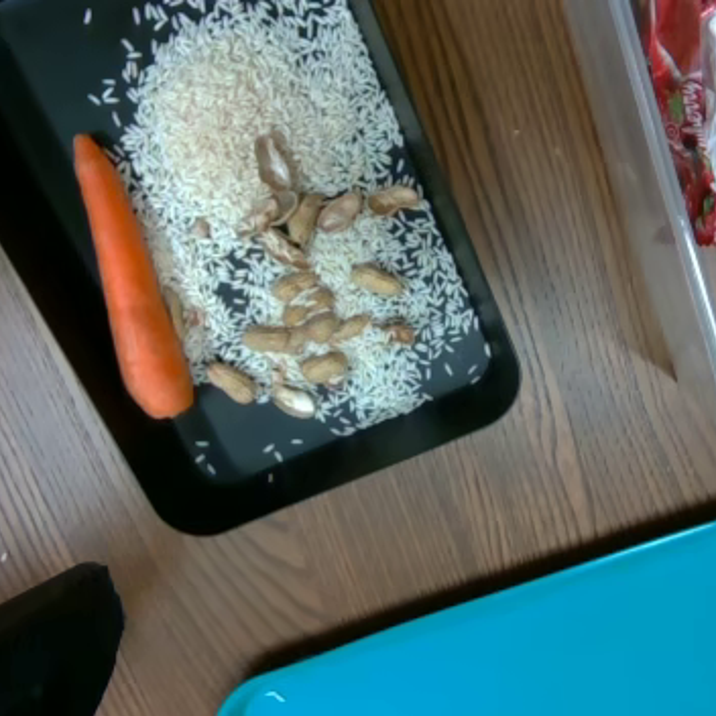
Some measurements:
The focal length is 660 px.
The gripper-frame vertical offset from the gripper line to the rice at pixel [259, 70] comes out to 63 mm up.
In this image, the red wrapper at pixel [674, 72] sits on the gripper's right.
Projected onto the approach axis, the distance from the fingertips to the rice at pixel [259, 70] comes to 255 mm.
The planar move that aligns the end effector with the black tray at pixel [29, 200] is 190 mm to the left and 8 mm up.
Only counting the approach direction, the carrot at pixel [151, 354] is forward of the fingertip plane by 209 mm.
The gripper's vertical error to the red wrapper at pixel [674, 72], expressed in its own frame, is 63 mm up.
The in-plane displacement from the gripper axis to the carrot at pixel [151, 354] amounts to 133 mm to the left and 58 mm down.
